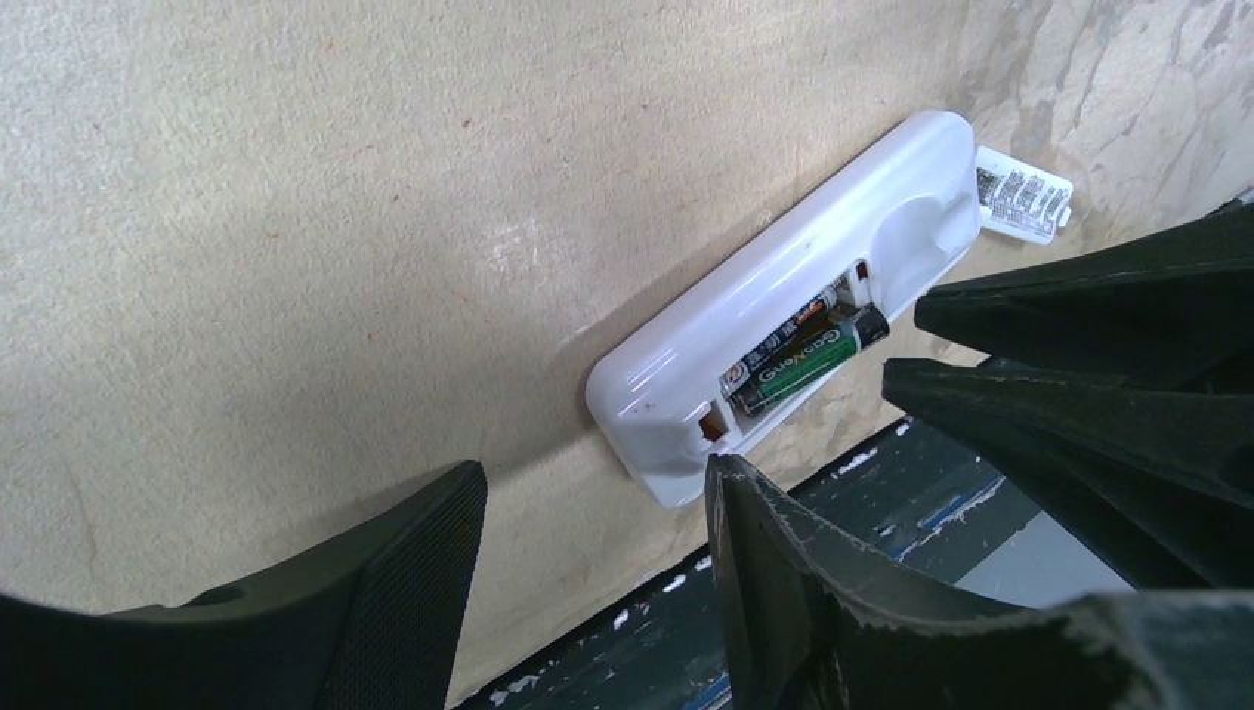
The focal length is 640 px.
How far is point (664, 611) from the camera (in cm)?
20.3
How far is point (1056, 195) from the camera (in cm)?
22.7
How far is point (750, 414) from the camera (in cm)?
16.4
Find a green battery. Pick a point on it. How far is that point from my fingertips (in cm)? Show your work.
Where the fingertips would meet: pixel (602, 465), depth ≈ 14.8 cm
Green battery: pixel (824, 351), depth ≈ 16.4 cm
Ahead = object depth − fingertip depth = 16.4 − 14.8 = 1.6 cm
Right of the fingertips ≈ 5.6 cm
Down from the fingertips ≈ -2.7 cm
Straight-line distance = √(ahead² + right² + down²) = √(1.6² + 5.6² + (-2.7)²) = 6.4 cm
